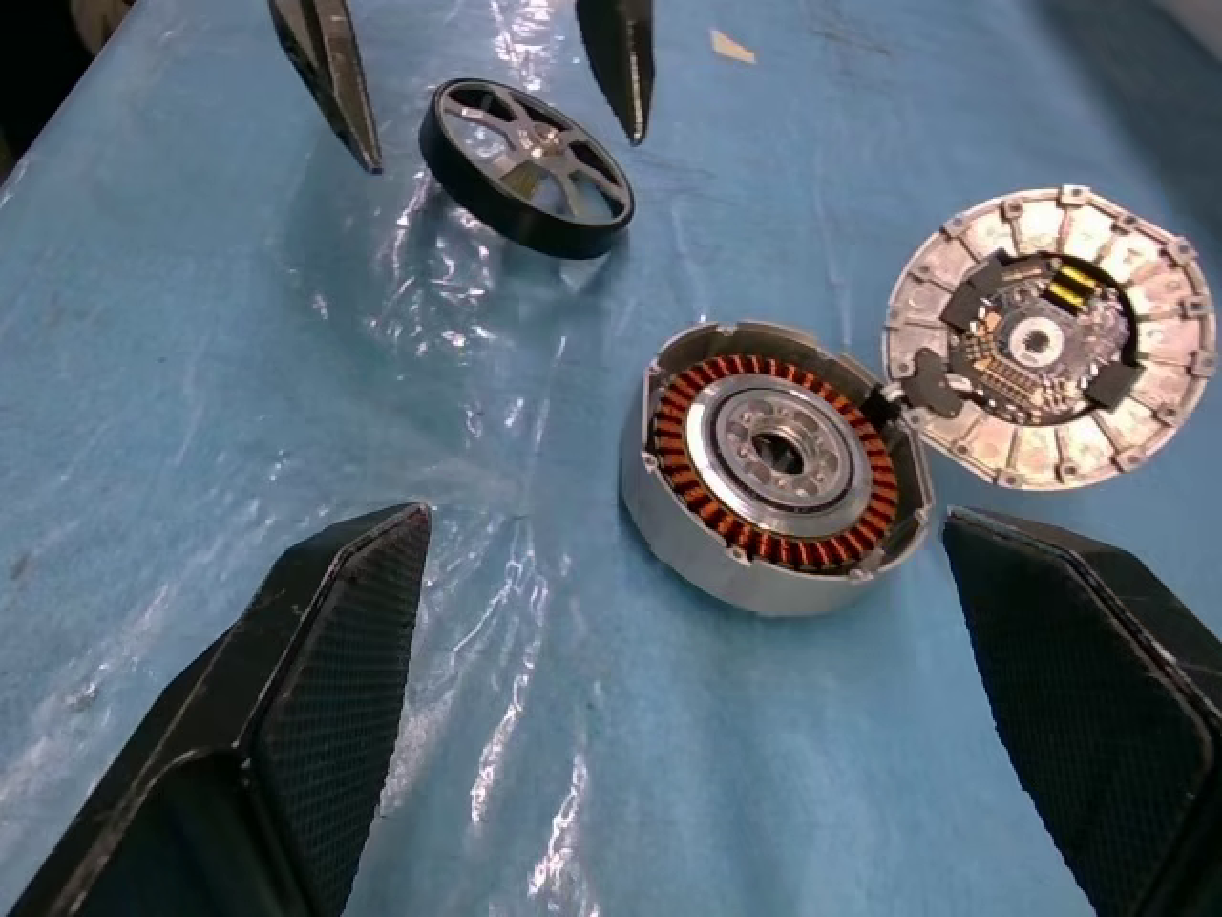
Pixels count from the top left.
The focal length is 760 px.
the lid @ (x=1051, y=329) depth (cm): 23.1
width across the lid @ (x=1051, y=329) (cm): 9.2
